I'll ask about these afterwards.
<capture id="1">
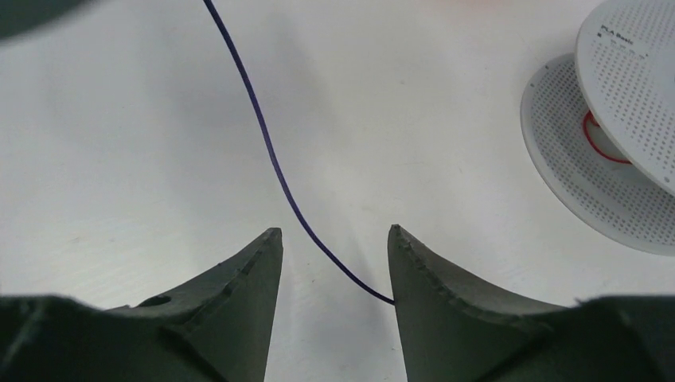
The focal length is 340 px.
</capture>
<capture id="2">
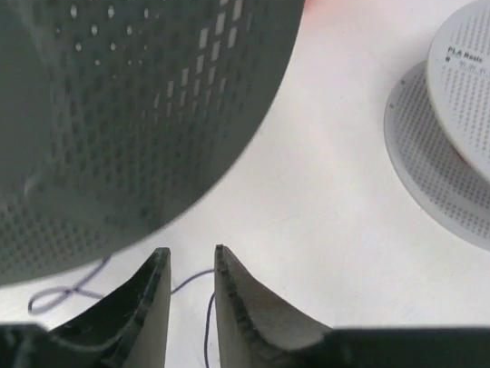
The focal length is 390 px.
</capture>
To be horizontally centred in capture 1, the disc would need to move left.
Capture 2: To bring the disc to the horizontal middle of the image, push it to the left.
